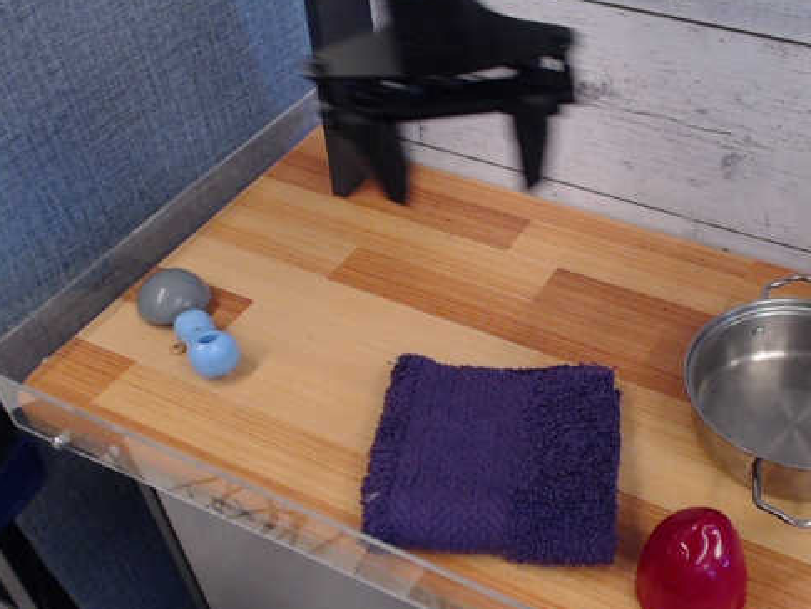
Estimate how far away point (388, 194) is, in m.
0.426
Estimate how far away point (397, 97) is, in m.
0.398
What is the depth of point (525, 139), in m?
0.403
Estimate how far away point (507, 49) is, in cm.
38.1
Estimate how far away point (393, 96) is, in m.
0.398
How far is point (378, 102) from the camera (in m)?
0.397
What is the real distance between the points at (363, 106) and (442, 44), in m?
0.043
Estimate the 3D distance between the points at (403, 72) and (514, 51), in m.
0.042
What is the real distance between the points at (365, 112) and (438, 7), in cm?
5.5
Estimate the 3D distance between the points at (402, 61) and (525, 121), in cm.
5.3
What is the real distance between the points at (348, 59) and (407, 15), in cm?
3.9
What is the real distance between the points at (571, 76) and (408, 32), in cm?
6.8
